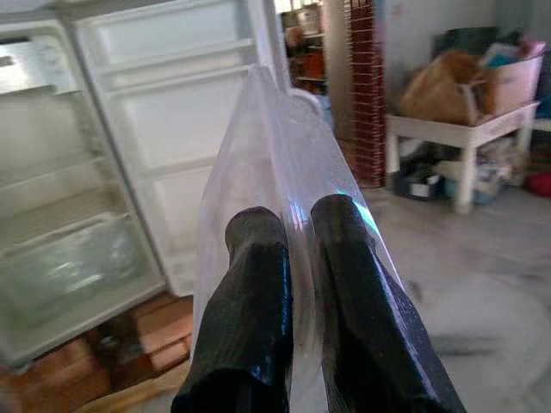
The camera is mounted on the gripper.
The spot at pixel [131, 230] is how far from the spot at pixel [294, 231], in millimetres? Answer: Approx. 1039 millimetres
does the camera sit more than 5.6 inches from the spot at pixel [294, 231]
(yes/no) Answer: No
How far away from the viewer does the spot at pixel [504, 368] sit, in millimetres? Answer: Approx. 921 millimetres
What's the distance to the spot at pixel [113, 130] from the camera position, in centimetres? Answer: Approx. 82.5 centimetres
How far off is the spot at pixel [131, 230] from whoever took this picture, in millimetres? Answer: Approx. 1032 millimetres
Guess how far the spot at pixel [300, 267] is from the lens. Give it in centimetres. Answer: Approx. 8.5 centimetres
